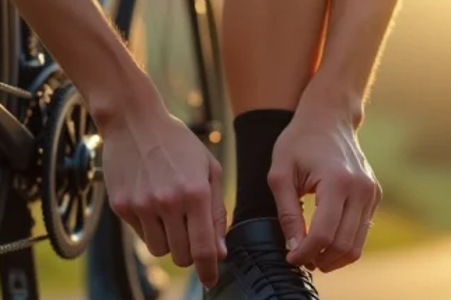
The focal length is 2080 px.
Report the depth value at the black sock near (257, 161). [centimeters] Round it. 233 centimeters
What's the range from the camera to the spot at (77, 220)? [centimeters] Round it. 255 centimeters
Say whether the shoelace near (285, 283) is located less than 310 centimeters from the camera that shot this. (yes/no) yes
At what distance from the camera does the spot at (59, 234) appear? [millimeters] 2457 millimeters
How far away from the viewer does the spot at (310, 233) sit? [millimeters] 2107 millimeters
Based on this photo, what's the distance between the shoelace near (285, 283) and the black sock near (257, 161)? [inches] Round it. 7 inches
